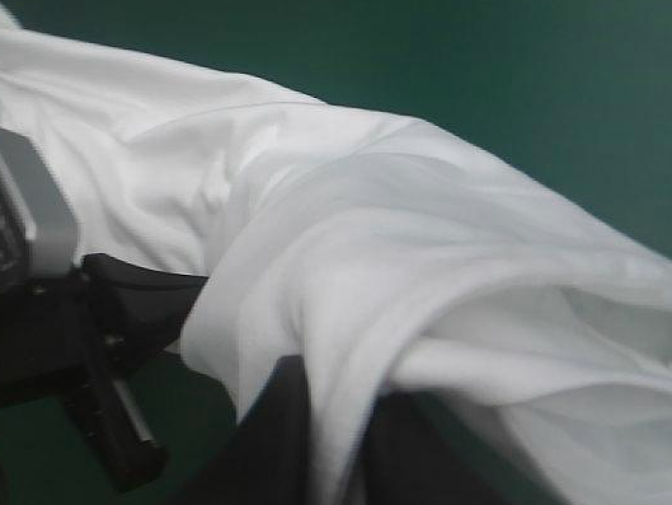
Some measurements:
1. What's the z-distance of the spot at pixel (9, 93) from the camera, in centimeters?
43.8cm
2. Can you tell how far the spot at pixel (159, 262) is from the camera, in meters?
0.359m
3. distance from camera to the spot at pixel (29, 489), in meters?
0.428m
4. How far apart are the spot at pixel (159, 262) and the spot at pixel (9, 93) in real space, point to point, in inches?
7.5in
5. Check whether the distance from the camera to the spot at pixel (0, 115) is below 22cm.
no
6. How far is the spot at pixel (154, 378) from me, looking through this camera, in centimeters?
38.4cm
